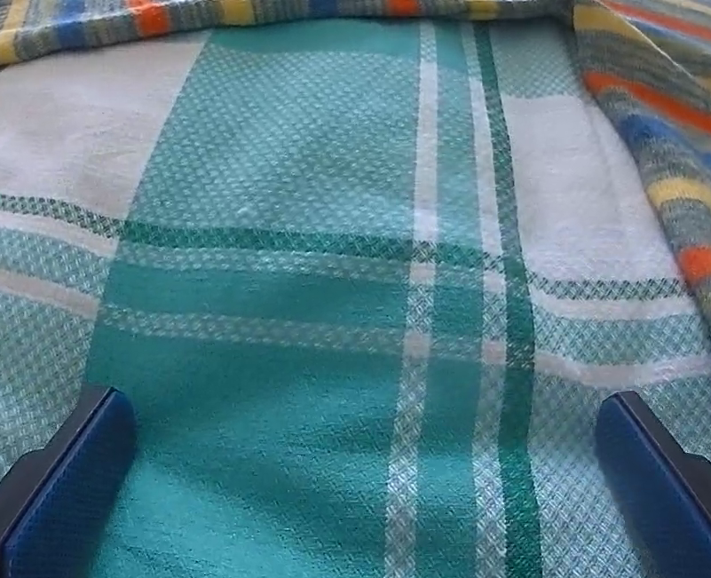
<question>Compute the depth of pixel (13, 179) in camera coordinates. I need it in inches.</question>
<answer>4.8</answer>
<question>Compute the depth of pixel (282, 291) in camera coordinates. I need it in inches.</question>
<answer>4.4</answer>
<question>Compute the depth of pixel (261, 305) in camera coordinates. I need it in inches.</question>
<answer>4.3</answer>
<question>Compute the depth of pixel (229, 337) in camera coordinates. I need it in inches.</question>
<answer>4.1</answer>
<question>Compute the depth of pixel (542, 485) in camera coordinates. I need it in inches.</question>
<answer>3.5</answer>
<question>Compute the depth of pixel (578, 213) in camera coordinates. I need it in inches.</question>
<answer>5.1</answer>
